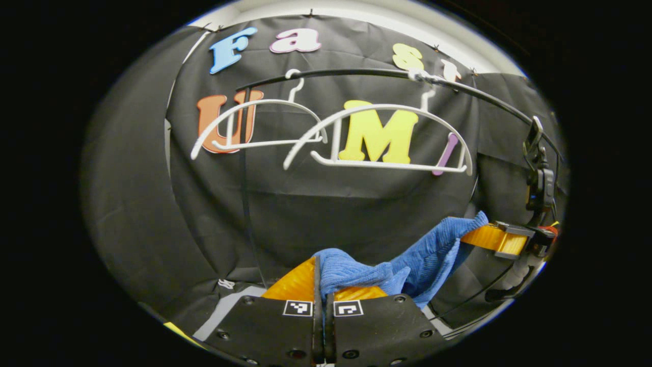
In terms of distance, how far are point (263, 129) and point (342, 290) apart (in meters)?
0.624

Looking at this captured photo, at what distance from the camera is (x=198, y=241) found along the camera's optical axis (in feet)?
2.248

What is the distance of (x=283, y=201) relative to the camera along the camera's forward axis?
64.8 centimetres

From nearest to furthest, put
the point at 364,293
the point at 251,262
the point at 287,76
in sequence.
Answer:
the point at 364,293, the point at 287,76, the point at 251,262

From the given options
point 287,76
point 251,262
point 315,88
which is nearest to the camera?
point 287,76

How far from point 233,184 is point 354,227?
0.598 m

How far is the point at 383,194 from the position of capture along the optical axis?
0.693m

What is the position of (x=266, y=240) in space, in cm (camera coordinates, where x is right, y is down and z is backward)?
(-29.3, 29.5, -73.4)

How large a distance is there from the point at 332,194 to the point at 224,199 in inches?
19.31

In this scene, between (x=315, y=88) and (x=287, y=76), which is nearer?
(x=287, y=76)

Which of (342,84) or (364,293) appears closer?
(364,293)

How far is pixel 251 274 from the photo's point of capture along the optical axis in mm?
880

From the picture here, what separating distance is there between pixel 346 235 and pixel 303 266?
27.45 inches

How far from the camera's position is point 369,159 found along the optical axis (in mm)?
645

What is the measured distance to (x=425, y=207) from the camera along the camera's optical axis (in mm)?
710

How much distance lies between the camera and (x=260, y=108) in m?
0.514

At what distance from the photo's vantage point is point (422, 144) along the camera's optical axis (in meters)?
0.619

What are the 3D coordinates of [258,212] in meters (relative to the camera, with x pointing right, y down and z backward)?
(-0.291, 0.120, -0.657)

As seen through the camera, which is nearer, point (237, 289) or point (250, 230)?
point (250, 230)

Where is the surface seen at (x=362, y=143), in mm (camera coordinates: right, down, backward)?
(149, -203, -620)

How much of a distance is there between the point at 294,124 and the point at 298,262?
0.802 m

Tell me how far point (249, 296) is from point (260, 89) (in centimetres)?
68.9

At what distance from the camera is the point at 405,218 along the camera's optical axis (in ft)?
2.453
